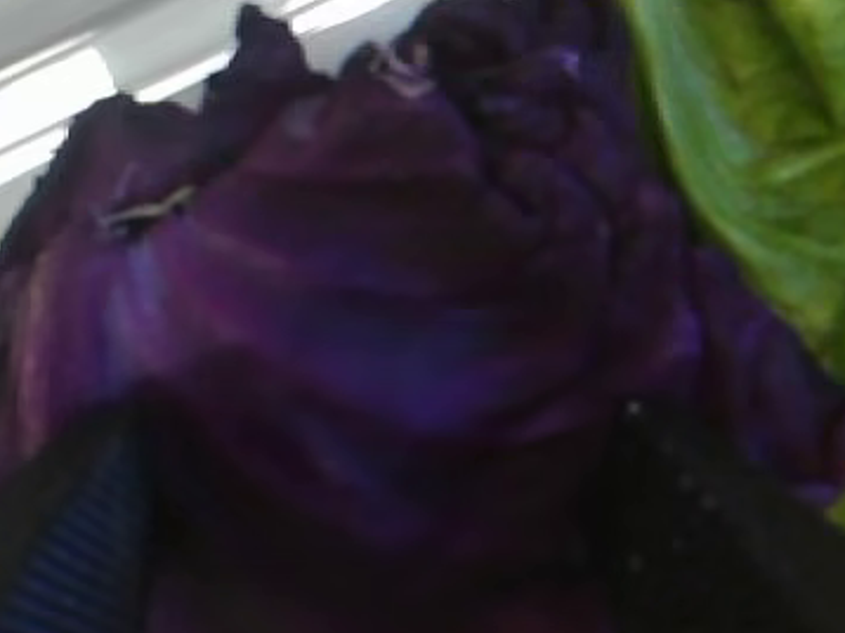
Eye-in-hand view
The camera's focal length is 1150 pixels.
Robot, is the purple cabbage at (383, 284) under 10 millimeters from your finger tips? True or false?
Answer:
False
